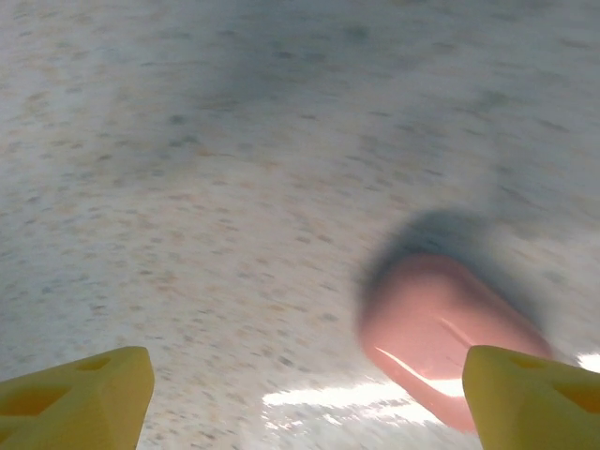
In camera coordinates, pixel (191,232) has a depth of 5.9 in.
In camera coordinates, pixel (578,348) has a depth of 4.8 in.
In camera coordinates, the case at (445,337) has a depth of 4.4 in.
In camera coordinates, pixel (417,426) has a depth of 5.6 in.
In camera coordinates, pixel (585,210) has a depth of 4.4 in.
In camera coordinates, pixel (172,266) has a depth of 6.1 in.
